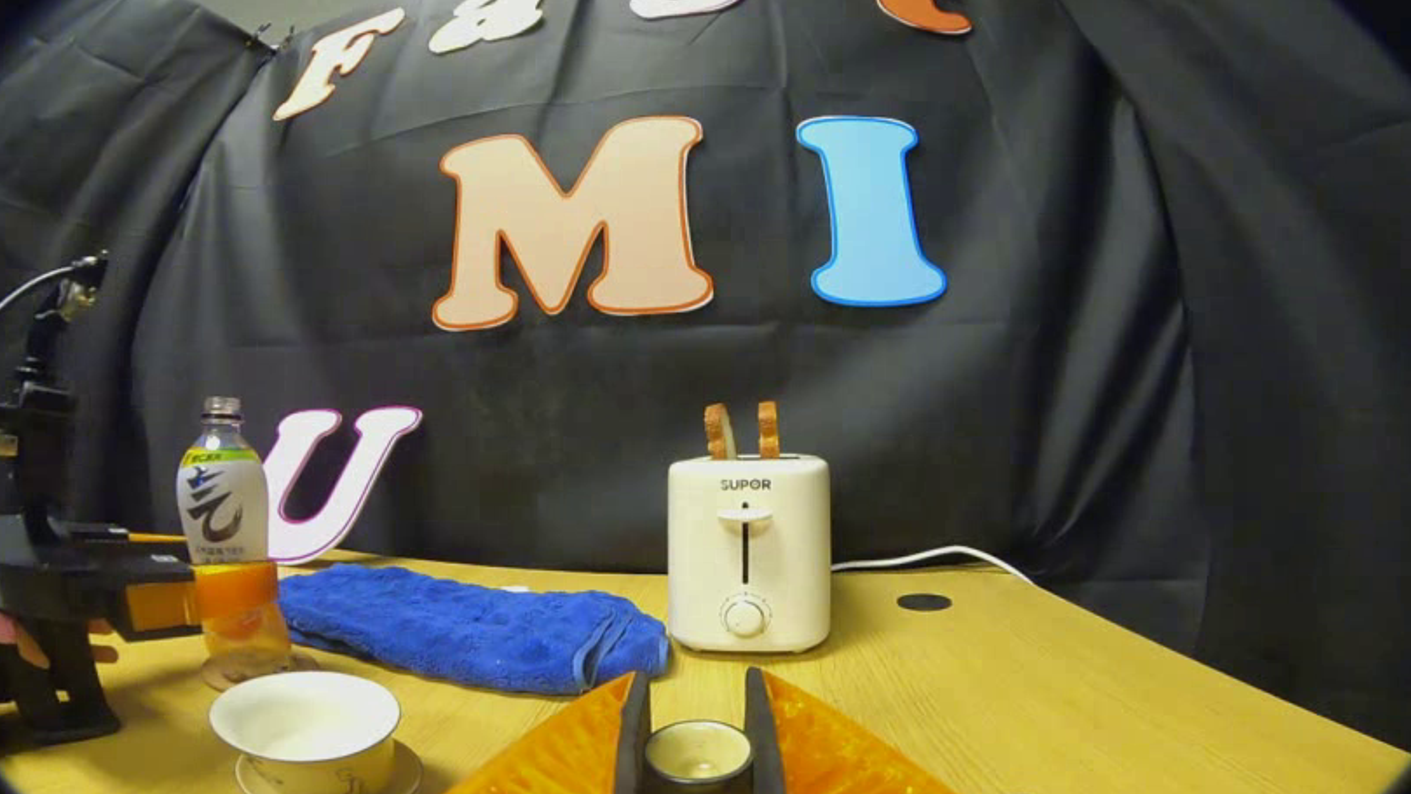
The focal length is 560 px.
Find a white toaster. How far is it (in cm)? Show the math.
Position in the image: (745, 503)
Edges: (668, 554), (829, 554)
Span in pixels = 829 − 668 = 161 px
Actual span ≈ 12.7 cm
Distance = focal length × actual span ÷ span in pixels = 560 × 12.7 ÷ 161 = 44.2 cm
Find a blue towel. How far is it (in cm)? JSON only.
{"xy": [520, 643], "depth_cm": 37.2}
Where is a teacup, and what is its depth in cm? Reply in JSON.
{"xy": [311, 721], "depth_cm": 18.0}
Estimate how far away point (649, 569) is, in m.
0.74
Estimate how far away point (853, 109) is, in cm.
63.7
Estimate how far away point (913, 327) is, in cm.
63.2
